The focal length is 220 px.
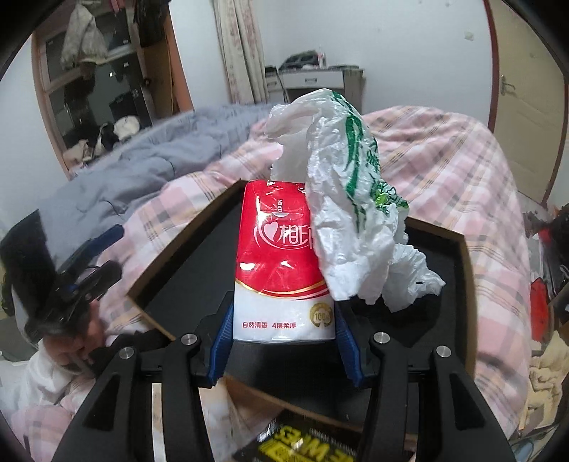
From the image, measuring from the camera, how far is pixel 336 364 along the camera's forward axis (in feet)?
0.462

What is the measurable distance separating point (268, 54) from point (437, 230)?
2.482 metres

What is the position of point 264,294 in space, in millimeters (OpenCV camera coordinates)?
(-10, 25, 107)

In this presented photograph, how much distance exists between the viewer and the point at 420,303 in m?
0.158

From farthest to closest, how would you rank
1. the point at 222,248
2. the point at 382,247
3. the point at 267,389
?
the point at 222,248 > the point at 267,389 > the point at 382,247

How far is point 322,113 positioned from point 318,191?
0.047 m

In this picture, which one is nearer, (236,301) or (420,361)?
(420,361)

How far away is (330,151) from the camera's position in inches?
3.83

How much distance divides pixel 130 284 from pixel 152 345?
83 mm

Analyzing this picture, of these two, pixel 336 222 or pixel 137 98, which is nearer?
pixel 336 222

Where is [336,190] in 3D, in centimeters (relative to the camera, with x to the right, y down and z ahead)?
(2.4, -2.3, 9.5)

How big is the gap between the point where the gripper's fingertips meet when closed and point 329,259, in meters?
0.052

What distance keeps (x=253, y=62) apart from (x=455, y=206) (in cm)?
194.4

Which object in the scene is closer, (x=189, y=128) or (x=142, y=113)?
(x=189, y=128)

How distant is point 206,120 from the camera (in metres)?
0.721

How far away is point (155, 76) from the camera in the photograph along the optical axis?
1.167 m

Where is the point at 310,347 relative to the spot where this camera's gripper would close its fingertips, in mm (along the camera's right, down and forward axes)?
(19, 43, 25)

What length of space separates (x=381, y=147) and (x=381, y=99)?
5.840ft

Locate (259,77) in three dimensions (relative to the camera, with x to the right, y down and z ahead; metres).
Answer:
(-0.213, -1.450, 1.528)

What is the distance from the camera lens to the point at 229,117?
673mm

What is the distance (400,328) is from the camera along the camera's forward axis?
0.150 m

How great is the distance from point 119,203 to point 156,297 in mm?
315

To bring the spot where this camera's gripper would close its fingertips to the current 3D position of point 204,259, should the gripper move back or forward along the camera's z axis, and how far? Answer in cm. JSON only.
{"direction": "forward", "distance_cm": 10.1}

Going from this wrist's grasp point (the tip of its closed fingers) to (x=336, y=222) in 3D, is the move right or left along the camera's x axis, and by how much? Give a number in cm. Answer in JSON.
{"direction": "right", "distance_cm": 2.2}

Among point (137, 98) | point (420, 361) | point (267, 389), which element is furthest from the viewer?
point (137, 98)

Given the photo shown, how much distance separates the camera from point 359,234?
0.093 m

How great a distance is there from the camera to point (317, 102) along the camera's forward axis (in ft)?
0.347
